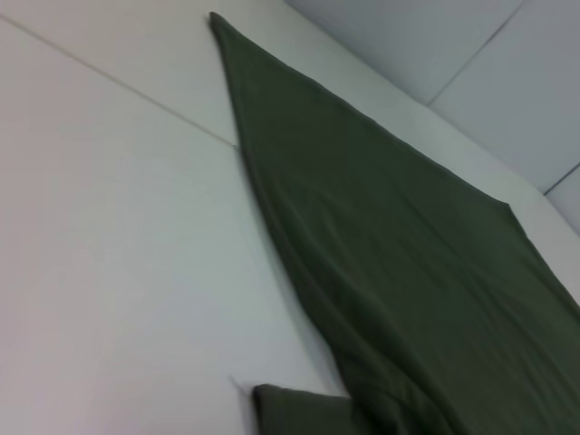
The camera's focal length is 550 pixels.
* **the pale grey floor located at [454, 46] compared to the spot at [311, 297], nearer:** The spot at [311, 297]
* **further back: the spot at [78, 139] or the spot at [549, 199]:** The spot at [549, 199]
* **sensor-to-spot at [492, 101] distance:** 1.067 m
